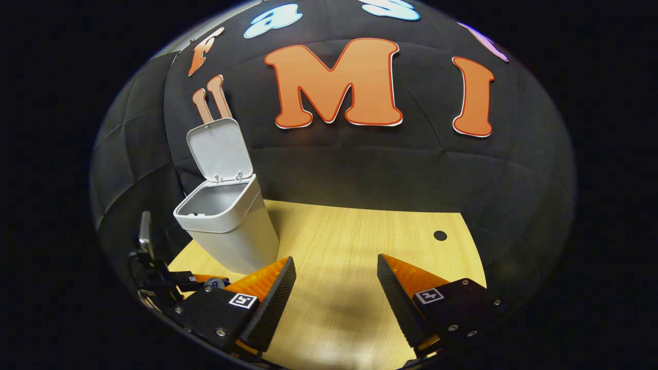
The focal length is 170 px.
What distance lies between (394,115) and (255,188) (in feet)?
1.365

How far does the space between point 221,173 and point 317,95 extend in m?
0.370

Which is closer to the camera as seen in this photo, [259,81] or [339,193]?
[259,81]

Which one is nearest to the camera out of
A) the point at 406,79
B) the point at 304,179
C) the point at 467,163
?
the point at 406,79

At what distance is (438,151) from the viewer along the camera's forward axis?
400 mm

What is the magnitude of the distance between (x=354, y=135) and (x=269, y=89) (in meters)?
0.294

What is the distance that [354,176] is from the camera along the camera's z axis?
54.0cm

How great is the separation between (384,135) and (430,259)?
1.507 ft

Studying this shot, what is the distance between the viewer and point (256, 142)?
1.690 feet

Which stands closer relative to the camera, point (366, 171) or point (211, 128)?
point (211, 128)

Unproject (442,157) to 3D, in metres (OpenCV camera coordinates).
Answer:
(0.340, -0.109, 0.407)

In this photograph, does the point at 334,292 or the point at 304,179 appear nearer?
the point at 334,292

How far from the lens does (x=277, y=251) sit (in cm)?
52.3

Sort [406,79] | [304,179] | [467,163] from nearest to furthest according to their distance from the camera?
[406,79] < [467,163] < [304,179]

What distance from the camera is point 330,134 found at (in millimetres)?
443

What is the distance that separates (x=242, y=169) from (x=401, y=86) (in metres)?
0.482

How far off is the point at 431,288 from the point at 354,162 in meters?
0.455

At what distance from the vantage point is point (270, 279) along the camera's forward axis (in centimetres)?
10.1

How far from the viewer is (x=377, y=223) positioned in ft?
1.983

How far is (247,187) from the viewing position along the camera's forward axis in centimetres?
35.7

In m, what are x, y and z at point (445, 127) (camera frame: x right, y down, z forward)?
(0.315, -0.192, 0.339)

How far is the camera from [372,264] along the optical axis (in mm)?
450

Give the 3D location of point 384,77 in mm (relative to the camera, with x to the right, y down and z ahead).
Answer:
(130, -299, 291)
